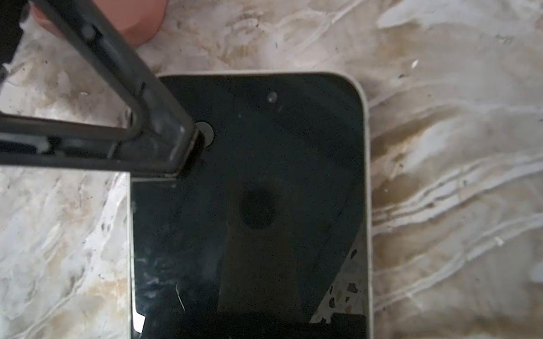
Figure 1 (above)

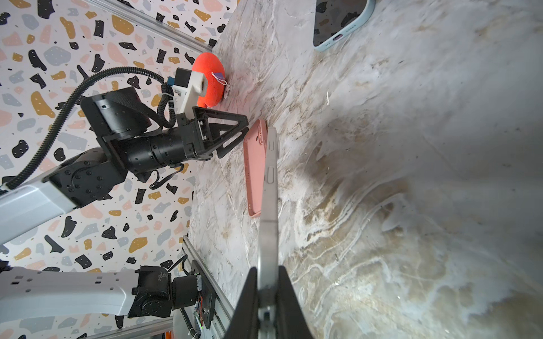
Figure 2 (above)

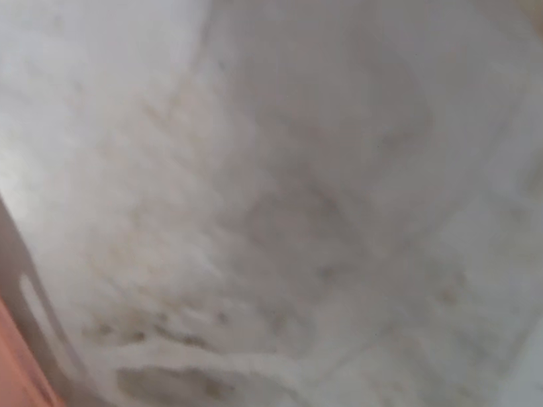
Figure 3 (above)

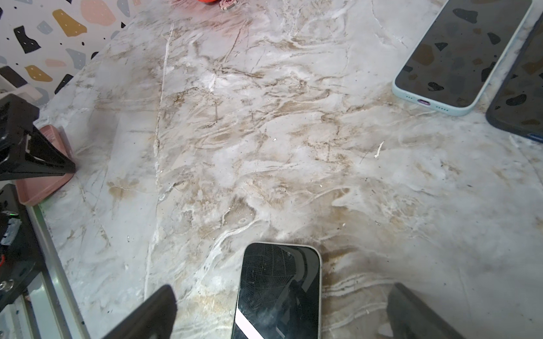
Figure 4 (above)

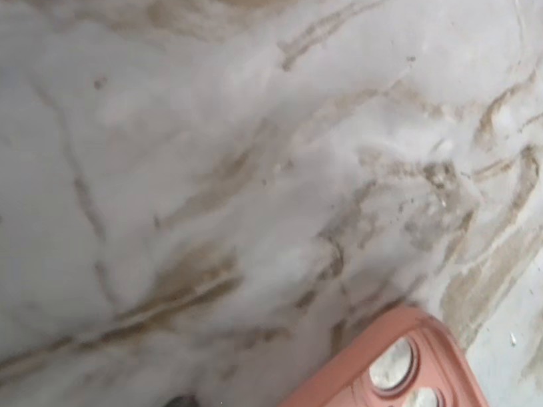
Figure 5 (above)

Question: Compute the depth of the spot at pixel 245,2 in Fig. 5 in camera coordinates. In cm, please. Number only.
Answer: 10.2

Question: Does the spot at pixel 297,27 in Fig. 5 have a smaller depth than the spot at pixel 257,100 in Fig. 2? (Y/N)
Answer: Y.

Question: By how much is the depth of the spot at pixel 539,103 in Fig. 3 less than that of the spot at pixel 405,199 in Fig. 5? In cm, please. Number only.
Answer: 2.7

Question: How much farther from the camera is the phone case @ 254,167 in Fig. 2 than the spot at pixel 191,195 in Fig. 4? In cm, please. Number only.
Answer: 8.1

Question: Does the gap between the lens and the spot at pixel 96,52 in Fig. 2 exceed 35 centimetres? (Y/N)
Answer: Y.

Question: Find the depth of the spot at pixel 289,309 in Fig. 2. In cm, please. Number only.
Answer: 6.6

